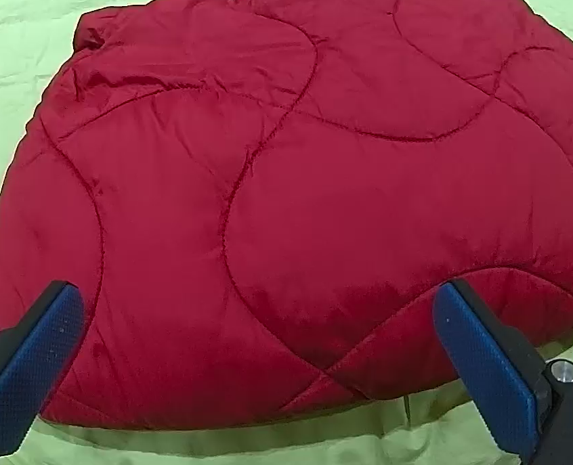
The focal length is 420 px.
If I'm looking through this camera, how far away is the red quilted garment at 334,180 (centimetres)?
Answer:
20.1
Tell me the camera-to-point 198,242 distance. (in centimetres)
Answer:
19.1
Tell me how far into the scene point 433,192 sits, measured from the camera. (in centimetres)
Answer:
19.7
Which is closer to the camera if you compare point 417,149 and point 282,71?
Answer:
point 417,149
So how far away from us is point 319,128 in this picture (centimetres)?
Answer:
21.7
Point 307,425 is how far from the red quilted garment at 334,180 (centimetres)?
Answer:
15.3
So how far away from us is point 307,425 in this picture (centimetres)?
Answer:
24.2
